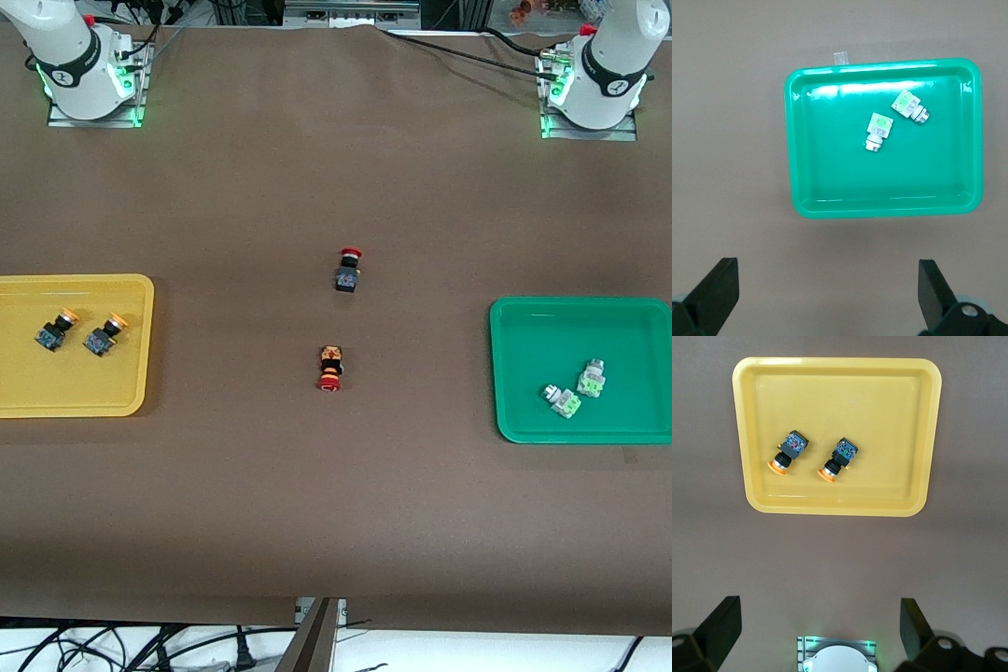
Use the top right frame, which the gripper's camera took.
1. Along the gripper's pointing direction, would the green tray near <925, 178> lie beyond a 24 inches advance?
No.
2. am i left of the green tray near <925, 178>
Yes.
